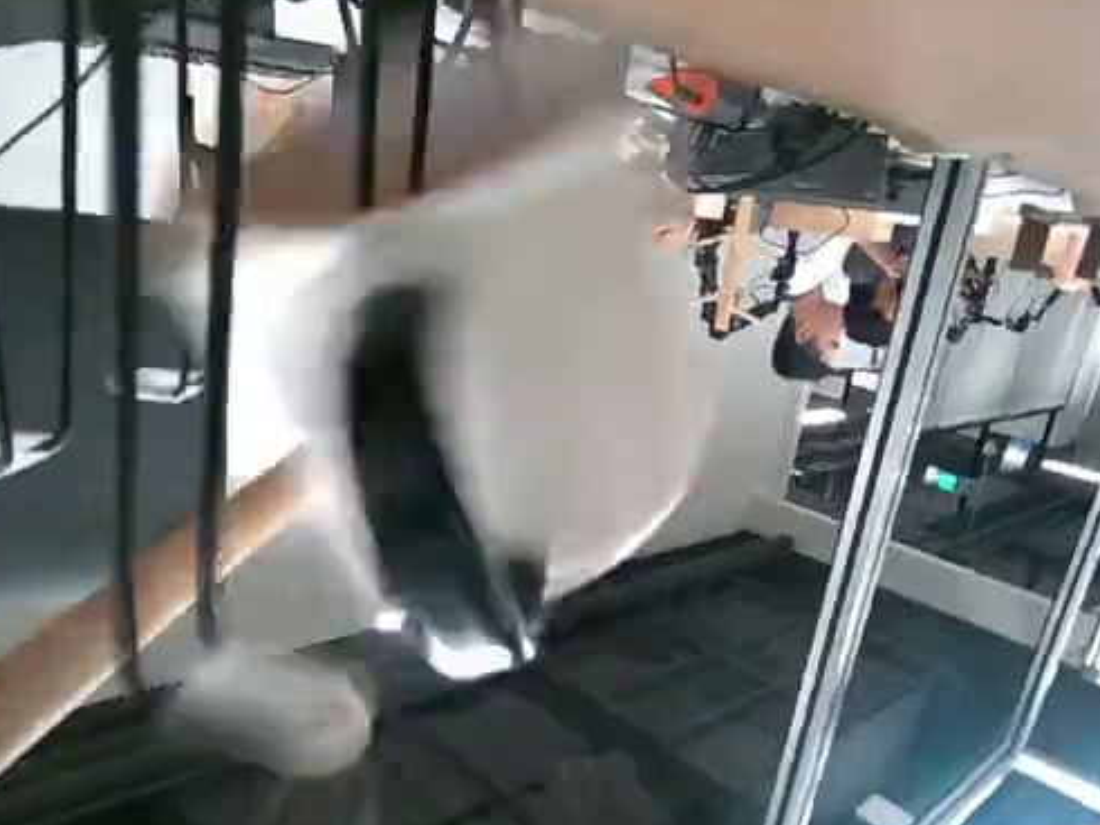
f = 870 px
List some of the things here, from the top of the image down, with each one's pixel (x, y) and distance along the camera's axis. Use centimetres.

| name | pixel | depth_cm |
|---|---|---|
| orange and black tool | [693, 93] | 60.3 |
| wooden rod | [740, 234] | 160.7 |

